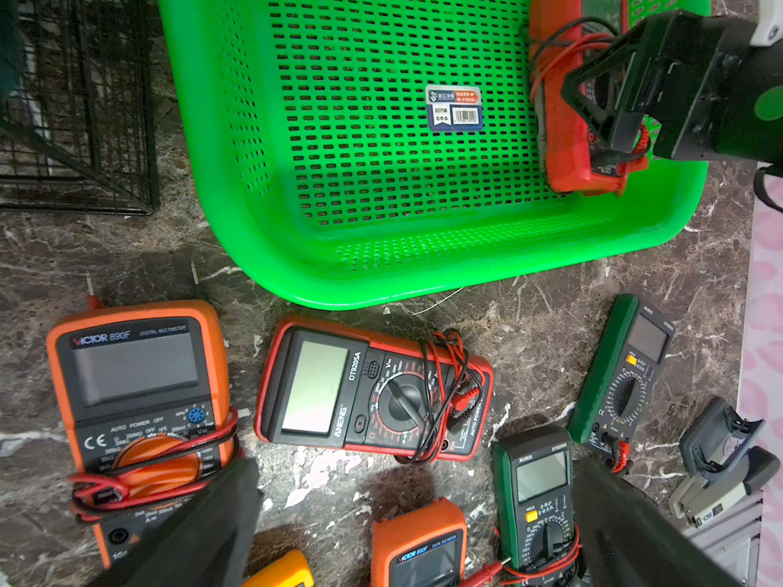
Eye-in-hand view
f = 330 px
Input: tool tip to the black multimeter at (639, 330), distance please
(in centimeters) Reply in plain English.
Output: Measured at the fingertips, my distance to the black multimeter at (639, 330) is 37.5 centimeters.
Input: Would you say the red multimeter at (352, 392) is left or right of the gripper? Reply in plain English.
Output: To reach the red multimeter at (352, 392), the hand has to go left.
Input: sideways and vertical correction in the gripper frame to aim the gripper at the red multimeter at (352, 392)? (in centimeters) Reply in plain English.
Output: The alignment correction needed for the red multimeter at (352, 392) in the gripper frame is 4.8 centimeters left and 8.8 centimeters down.
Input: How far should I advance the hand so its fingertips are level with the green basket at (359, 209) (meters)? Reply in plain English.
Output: Looking down the gripper's axis, the fingertips are behind the green basket at (359, 209) by 0.197 meters.
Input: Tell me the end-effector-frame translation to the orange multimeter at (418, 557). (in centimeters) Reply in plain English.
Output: Measured from the fingertips in the gripper's own frame, the orange multimeter at (418, 557) lies 0.2 centimeters right, 21.1 centimeters down and 8.4 centimeters forward.
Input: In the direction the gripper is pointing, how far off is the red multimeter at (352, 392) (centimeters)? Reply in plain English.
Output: In the gripper's forward direction, the gap from the tips to the red multimeter at (352, 392) measures 12.7 centimeters.
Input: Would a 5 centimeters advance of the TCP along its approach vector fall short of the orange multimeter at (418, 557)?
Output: yes
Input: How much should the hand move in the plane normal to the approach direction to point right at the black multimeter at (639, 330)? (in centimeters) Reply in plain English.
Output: The sideways and vertical offset from the gripper's axis to the black multimeter at (639, 330) is 25.2 centimeters right and 11.9 centimeters down.
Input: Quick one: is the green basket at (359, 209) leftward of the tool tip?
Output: yes
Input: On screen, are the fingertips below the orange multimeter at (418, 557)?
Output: No.
